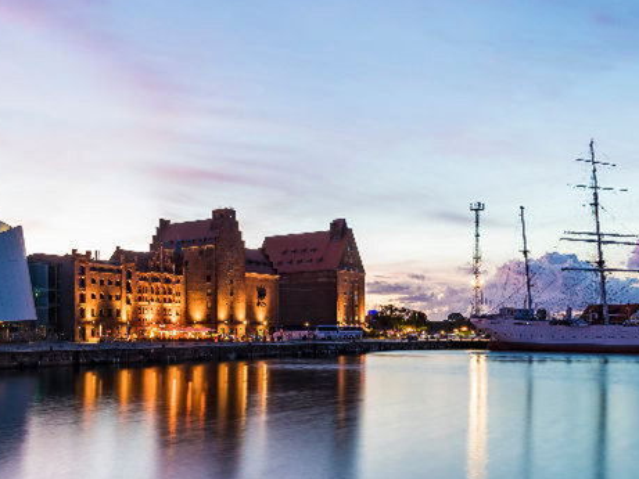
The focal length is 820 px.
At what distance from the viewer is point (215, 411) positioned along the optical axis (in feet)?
151

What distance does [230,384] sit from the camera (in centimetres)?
6833

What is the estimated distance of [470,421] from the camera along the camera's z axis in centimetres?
4480

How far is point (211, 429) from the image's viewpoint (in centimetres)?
3786

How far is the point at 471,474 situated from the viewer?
28204 millimetres

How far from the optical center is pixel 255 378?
76495mm

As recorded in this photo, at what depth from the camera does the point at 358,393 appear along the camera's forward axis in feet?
201

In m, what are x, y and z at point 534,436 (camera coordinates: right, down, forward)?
(9.62, 9.22, 38.76)

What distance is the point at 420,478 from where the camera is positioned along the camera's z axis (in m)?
26.9

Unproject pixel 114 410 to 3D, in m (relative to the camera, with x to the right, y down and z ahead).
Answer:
(-11.89, 9.97, 45.46)

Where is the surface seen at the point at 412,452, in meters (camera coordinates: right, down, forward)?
(3.56, 8.54, 32.72)

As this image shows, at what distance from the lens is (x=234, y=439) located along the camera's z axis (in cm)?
3457
